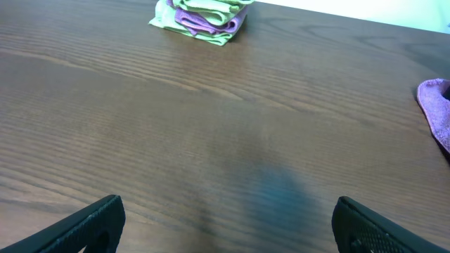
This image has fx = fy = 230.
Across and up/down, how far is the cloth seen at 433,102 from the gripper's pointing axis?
It's 304 millimeters to the right and 42 millimeters down.
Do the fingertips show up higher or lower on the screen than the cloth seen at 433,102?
In the picture, the fingertips appear lower than the cloth seen at 433,102.
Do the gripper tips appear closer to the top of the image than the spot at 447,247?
Yes.
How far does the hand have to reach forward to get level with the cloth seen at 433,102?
Estimated 245 millimeters.
